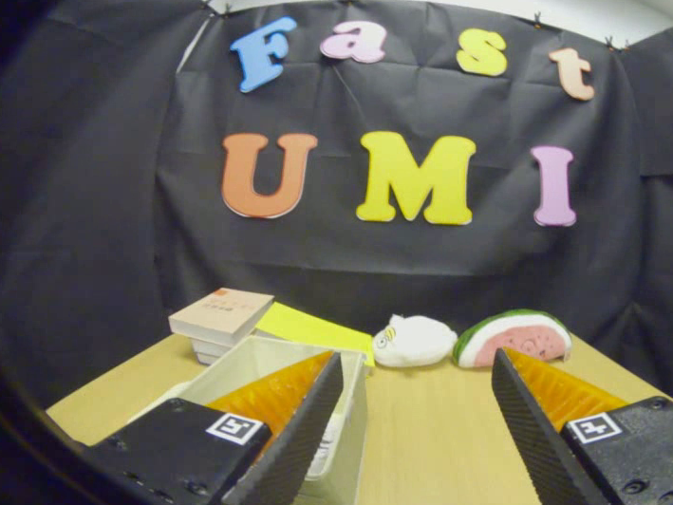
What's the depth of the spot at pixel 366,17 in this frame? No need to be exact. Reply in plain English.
It's roughly 780 millimetres from the lens.
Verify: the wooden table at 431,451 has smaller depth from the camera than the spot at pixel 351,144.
Yes.
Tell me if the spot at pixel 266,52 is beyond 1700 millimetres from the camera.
No.
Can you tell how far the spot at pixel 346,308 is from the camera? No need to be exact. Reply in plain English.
It's roughly 923 millimetres from the lens.
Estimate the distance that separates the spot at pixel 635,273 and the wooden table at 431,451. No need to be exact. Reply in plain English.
It comes to 1053 millimetres.
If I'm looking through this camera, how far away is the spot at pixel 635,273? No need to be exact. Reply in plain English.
Roughly 717 millimetres.
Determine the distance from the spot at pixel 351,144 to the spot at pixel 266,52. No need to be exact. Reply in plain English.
Around 548 millimetres.
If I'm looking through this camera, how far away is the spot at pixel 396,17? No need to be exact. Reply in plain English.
I'd estimate 759 millimetres.
